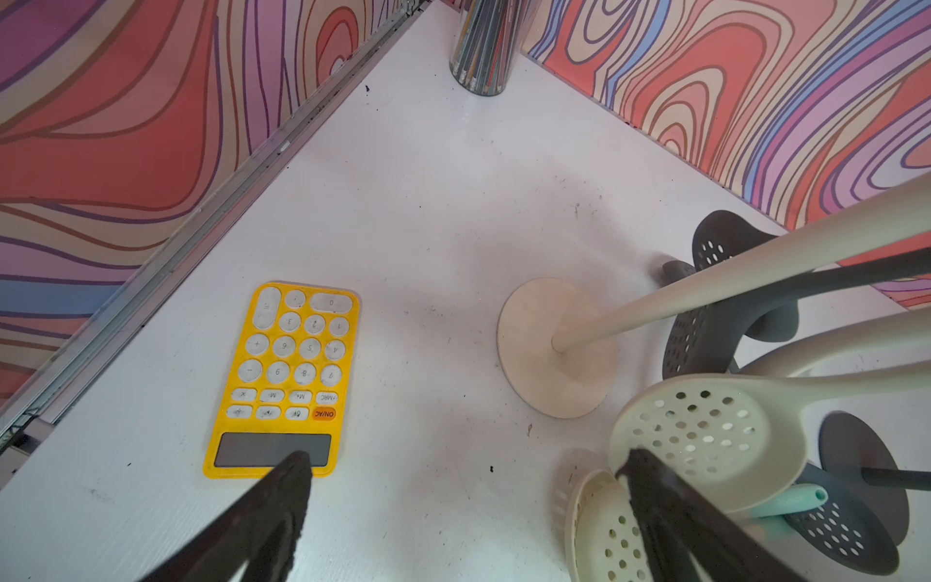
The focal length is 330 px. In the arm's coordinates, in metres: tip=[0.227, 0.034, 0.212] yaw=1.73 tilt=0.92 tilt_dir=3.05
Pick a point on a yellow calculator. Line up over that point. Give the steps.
Yellow calculator: pixel (282, 407)
Going straight down, the gripper lands at: (392, 448)
Offset right in the picture ≈ -0.087 m
Offset up in the picture ≈ 0.027 m
Picture right, in the arm's axes = (cos(yaw), sin(yaw)) = (cos(1.73), sin(1.73)) = (-0.159, 0.987)
Picture up, in the arm's axes = (-sin(yaw), cos(yaw)) = (-0.987, -0.159)
Move = offset right · picture right + offset up · picture up = -0.087 · (-0.159, 0.987) + 0.027 · (-0.987, -0.159) = (-0.013, -0.090) m
Target = tip + move = (0.227, 0.034) + (-0.013, -0.090) = (0.214, -0.056) m
Distance to move = √((-0.013)² + (-0.090)²) = 0.091 m
Lined up to begin with (within 0.02 m)? 0.091 ≥ 0.02, so no
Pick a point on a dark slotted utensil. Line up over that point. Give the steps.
Dark slotted utensil: pixel (709, 328)
Going straight down, the gripper lands at: (392, 448)
Offset right in the picture ≈ 0.163 m
Offset up in the picture ≈ 0.063 m
Picture right, in the arm's axes = (cos(yaw), sin(yaw)) = (cos(1.73), sin(1.73)) = (-0.159, 0.987)
Picture up, in the arm's axes = (-sin(yaw), cos(yaw)) = (-0.987, -0.159)
Move = offset right · picture right + offset up · picture up = 0.163 · (-0.159, 0.987) + 0.063 · (-0.987, -0.159) = (-0.088, 0.151) m
Target = tip + move = (0.227, 0.034) + (-0.088, 0.151) = (0.139, 0.185) m
Distance to move = √((-0.088)² + 0.151²) = 0.175 m
Lined up to begin with (within 0.02 m)? 0.175 ≥ 0.02, so no
